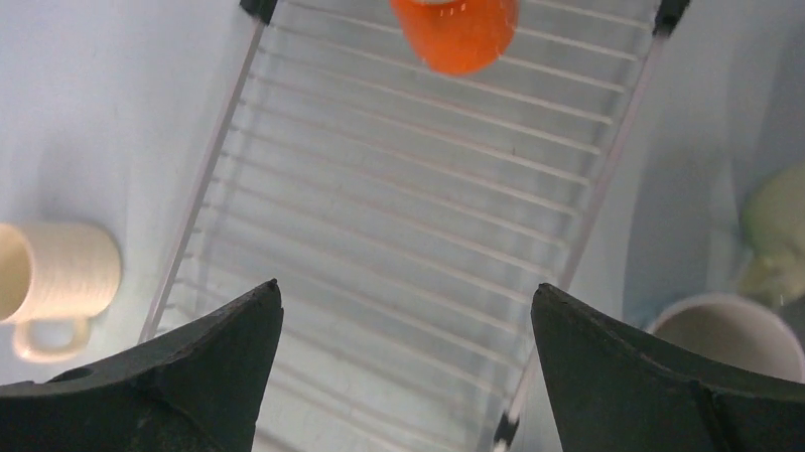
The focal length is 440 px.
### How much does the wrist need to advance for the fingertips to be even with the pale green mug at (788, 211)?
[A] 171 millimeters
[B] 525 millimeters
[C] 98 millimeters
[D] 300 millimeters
C

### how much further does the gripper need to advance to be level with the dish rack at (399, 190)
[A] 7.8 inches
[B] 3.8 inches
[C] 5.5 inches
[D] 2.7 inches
A

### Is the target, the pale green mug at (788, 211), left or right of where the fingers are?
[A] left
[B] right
B

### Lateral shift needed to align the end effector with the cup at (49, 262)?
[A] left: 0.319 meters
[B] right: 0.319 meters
A

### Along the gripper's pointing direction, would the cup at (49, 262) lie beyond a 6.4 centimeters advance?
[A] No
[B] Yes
B

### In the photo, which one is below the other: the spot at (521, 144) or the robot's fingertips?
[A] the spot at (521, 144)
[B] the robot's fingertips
B

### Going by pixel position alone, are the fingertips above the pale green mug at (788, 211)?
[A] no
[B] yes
A

